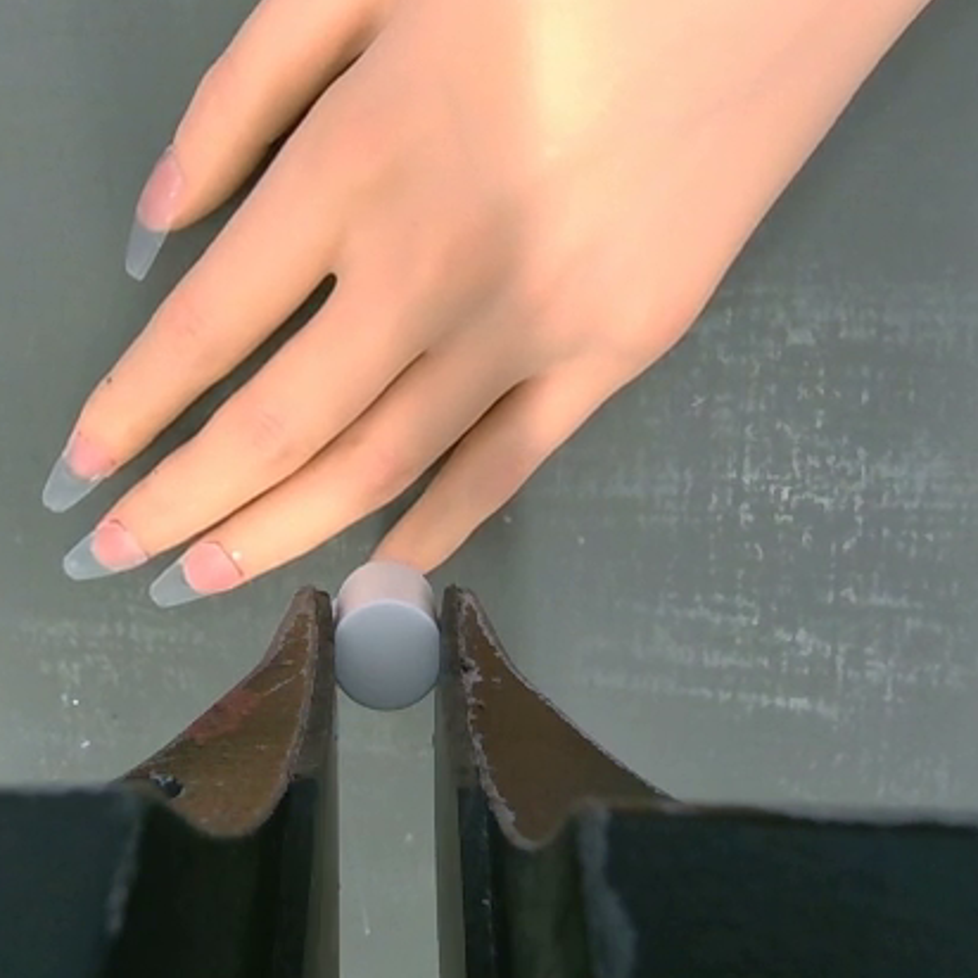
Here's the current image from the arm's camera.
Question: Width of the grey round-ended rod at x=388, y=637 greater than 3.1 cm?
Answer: No.

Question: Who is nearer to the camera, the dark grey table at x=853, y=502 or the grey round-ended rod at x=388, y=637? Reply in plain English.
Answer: The grey round-ended rod is closer to the camera.

